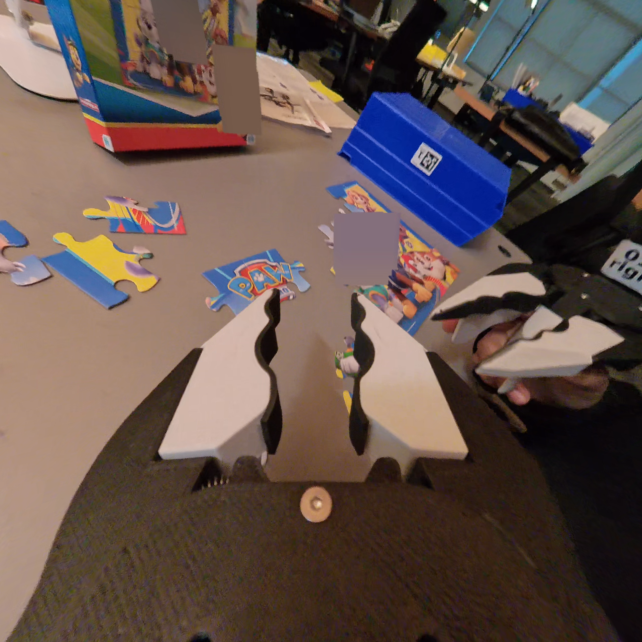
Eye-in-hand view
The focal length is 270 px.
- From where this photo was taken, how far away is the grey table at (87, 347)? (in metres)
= 0.169
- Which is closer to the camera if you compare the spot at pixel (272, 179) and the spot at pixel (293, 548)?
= spot at pixel (293, 548)
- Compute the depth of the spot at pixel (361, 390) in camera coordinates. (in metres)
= 0.079
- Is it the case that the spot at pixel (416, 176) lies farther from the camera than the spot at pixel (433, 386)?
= Yes
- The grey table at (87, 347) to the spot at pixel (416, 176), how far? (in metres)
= 0.496
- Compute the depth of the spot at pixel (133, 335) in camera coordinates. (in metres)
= 0.184
